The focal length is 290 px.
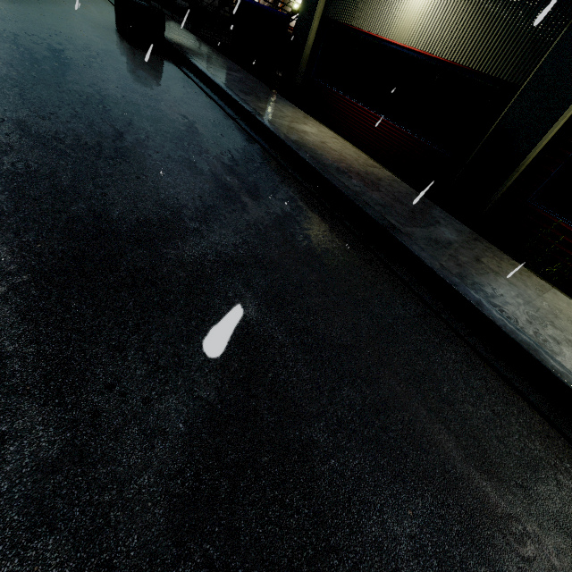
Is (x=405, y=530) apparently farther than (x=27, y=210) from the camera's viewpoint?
No

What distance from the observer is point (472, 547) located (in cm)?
191

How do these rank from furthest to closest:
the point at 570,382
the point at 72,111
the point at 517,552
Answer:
the point at 72,111
the point at 570,382
the point at 517,552

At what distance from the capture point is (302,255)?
3789 millimetres

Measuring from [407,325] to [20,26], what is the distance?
11149 mm

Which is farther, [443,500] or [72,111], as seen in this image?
[72,111]

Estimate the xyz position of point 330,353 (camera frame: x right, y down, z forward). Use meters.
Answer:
(0.42, 0.64, 2.72)

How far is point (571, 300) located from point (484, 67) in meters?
5.05

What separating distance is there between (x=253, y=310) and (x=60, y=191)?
251cm

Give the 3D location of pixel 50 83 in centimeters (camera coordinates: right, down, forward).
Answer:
(-423, -364, 514)

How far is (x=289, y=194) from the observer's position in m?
5.06

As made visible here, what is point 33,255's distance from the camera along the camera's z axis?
2.43m

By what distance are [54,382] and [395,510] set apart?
2.37m

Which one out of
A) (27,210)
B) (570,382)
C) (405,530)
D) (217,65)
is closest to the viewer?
(405,530)

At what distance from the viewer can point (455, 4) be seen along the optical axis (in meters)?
6.29

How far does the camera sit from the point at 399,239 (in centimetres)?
450

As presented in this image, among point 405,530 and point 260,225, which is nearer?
point 405,530

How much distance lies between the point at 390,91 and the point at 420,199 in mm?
3630

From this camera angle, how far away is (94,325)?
7.07ft

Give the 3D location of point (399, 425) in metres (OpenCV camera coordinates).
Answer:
(0.96, 1.17, 2.40)

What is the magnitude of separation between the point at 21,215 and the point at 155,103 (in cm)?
487

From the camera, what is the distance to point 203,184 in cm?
429

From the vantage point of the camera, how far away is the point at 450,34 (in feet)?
21.2
